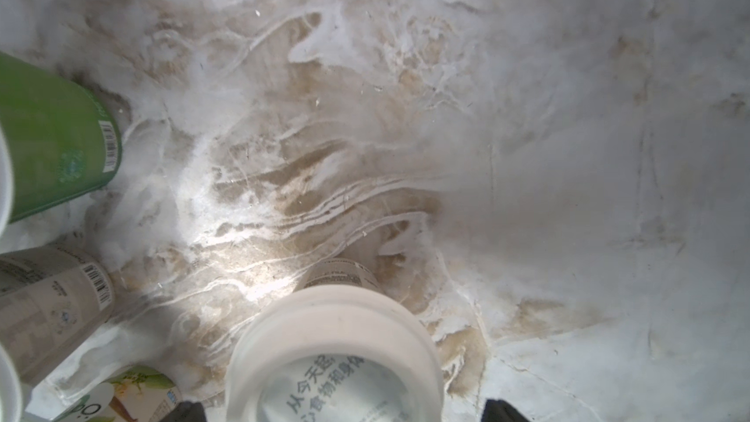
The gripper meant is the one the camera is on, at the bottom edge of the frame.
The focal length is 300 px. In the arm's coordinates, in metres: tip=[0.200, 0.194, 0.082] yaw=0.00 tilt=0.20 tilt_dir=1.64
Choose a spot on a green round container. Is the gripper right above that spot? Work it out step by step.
Green round container: at (25, 136)
Spot straight below the gripper: (348, 310)
Offset right in the picture ~ -0.100 m
Offset up in the picture ~ 0.080 m
Picture right, in the arm's axes = (cos(yaw), sin(yaw)) = (cos(0.00), sin(0.00)) = (1.000, 0.000)
Picture up, in the arm's axes = (-sin(yaw), cos(yaw)) = (0.000, 1.000)
Move = offset right * picture right + offset up * picture up = -0.100 * (1.000, 0.000) + 0.080 * (0.000, 1.000) = (-0.100, 0.080) m
Target = tip + move = (0.200, 0.194) + (-0.100, 0.080) = (0.100, 0.274) m
Distance to move = sqrt((-0.100)**2 + 0.080**2) = 0.128 m
Lined up (within 0.02 m)? 0.128 >= 0.02, so no
